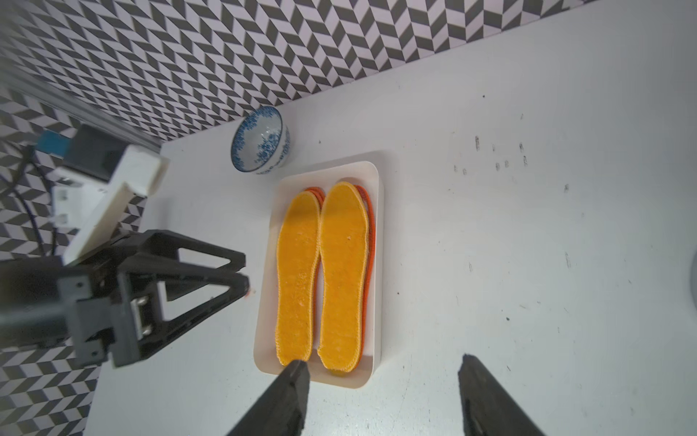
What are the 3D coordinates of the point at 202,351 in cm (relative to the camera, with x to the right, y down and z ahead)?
(-29.0, 20.6, 43.1)

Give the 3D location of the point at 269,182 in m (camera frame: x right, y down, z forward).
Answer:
(-0.184, -0.080, 0.466)

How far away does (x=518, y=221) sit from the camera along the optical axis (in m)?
0.283

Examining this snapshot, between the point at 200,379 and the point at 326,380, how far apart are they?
272 millimetres

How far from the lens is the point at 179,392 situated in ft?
1.414

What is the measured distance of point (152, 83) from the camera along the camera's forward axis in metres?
0.490

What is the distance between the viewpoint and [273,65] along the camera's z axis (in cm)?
44.0

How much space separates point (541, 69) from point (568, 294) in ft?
0.875

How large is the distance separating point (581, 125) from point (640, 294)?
179 millimetres

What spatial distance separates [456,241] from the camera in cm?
30.4

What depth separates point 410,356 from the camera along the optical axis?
0.959 ft

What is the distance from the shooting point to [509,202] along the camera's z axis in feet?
0.959

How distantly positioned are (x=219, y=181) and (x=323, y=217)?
1.039 feet

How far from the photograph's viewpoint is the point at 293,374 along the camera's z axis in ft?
0.300

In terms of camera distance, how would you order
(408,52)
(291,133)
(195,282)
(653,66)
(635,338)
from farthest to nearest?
1. (291,133)
2. (408,52)
3. (653,66)
4. (635,338)
5. (195,282)

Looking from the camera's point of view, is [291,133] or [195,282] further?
[291,133]

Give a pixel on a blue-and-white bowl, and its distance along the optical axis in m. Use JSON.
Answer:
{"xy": [262, 141], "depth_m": 0.465}

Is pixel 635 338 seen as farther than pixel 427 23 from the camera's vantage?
No
